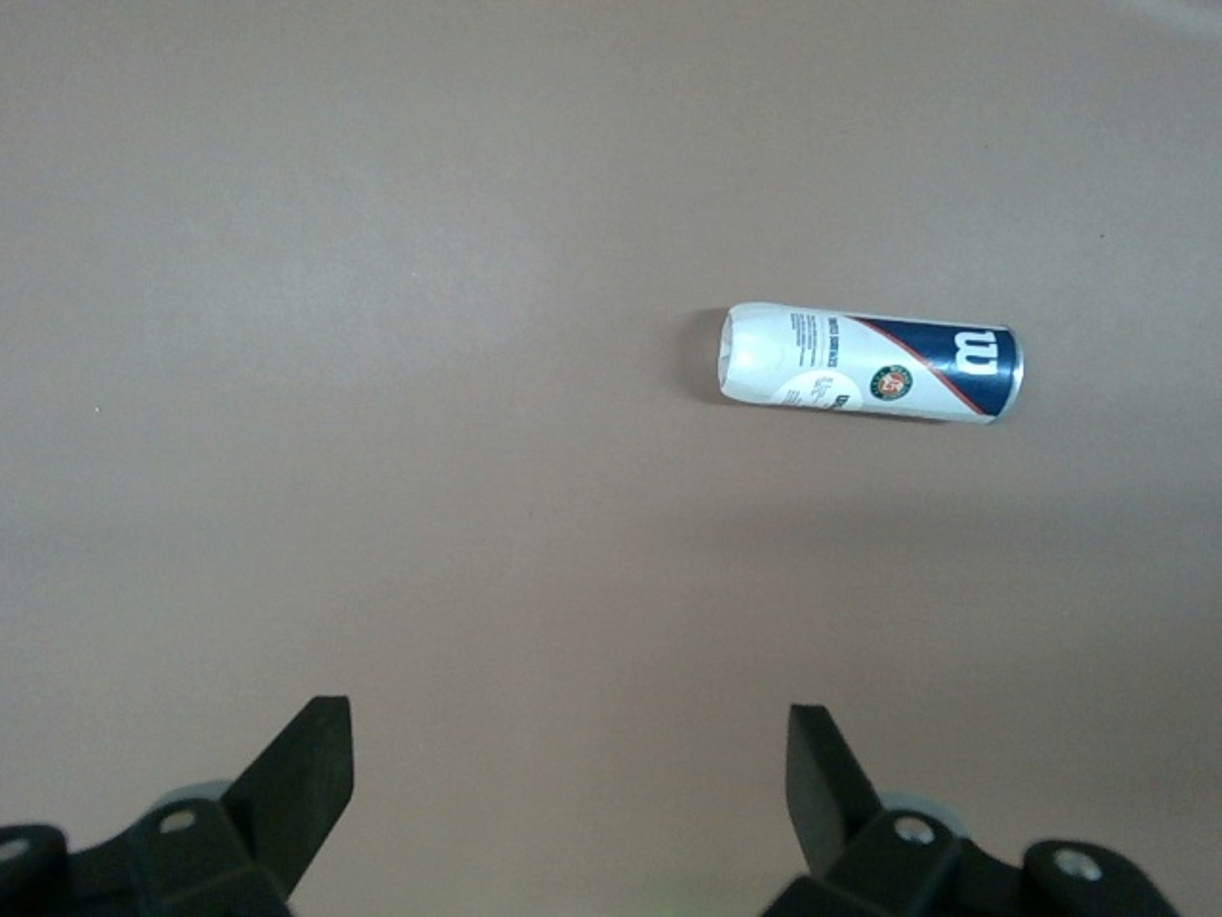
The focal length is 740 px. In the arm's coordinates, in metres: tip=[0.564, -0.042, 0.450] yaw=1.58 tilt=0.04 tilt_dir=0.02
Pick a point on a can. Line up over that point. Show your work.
Can: pixel (787, 354)
Going straight down, the gripper lands at: (604, 472)
Error right in the image ≈ 0.135 m
Error up in the image ≈ 0.093 m
Image right, in the arm's axes = (cos(yaw), sin(yaw)) = (cos(1.58), sin(1.58)) = (-0.009, 1.000)
Image up, in the arm's axes = (-sin(yaw), cos(yaw)) = (-1.000, -0.009)
Move = error right · image right + error up · image up = 0.135 · (-0.009, 1.000) + 0.093 · (-1.000, -0.009) = (-0.094, 0.134) m
Target = tip + move = (0.564, -0.042) + (-0.094, 0.134) = (0.470, 0.092) m
Length of the move = √((-0.094)² + 0.134²) = 0.164 m
Lined up already (within 0.02 m)? 0.164 ≥ 0.02, so no
